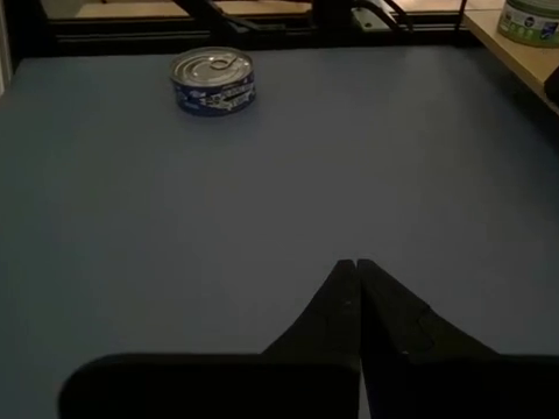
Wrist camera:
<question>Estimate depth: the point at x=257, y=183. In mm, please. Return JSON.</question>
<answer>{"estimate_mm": 315}</answer>
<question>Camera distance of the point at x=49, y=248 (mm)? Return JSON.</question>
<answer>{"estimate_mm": 276}</answer>
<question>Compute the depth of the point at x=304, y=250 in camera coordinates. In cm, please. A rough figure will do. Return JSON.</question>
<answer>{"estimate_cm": 27}</answer>
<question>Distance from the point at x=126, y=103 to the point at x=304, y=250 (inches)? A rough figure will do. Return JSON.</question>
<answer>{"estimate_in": 10}</answer>
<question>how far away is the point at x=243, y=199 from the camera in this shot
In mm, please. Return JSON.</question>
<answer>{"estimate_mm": 302}</answer>
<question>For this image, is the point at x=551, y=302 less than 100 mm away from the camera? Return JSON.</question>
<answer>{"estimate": false}</answer>
